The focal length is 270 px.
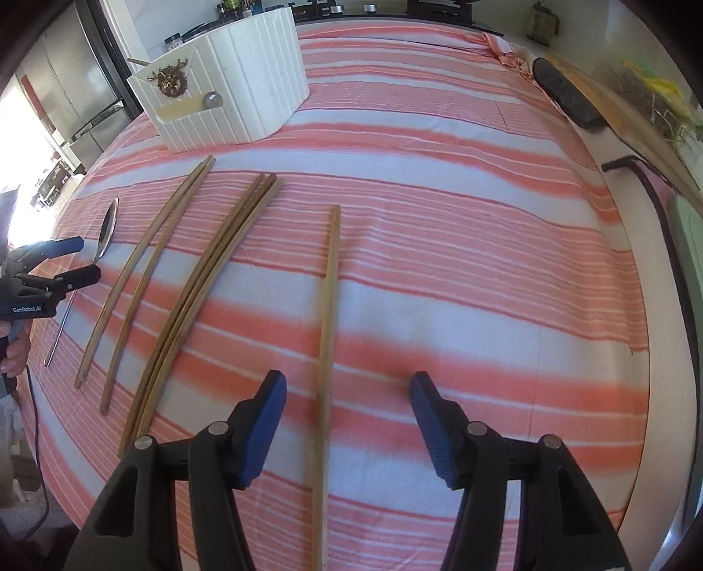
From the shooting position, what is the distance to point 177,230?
177mm

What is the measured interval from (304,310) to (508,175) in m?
0.180

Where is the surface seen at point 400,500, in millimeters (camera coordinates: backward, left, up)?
(-99, -25, -91)

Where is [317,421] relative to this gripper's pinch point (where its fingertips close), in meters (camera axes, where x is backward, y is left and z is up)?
(0.011, 0.015, -0.019)

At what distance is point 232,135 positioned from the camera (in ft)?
0.673

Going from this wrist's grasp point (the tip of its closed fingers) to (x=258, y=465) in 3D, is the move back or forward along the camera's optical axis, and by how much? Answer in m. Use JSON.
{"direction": "back", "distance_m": 0.058}

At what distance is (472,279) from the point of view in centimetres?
13.7

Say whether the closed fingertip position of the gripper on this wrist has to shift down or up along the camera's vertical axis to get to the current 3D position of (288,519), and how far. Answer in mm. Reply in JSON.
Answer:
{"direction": "down", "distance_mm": 68}

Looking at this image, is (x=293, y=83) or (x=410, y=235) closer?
(x=410, y=235)

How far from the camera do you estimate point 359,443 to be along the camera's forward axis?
0.112 m

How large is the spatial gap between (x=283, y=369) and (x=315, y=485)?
0.060 metres

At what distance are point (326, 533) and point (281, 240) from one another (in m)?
0.166

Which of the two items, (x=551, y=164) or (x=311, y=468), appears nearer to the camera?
(x=311, y=468)

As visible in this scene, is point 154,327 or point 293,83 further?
point 293,83

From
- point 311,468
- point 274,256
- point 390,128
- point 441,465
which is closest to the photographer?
point 441,465

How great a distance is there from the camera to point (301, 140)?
0.201 meters

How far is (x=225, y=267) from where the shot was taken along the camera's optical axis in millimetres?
158

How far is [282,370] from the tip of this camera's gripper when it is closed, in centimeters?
3.4

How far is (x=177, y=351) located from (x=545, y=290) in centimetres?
22.2

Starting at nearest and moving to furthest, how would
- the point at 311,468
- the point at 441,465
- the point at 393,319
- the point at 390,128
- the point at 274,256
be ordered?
the point at 441,465 < the point at 311,468 < the point at 393,319 < the point at 274,256 < the point at 390,128

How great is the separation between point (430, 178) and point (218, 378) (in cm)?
18.5

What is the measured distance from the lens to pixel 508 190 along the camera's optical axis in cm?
15.7

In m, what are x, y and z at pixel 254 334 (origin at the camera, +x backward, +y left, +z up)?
(-0.139, 0.050, -0.016)

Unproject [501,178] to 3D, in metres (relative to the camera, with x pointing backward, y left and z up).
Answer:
(-0.162, -0.115, 0.094)

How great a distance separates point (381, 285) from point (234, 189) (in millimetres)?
141

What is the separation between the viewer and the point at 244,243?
16.4 cm

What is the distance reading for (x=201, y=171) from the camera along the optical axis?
0.660 ft
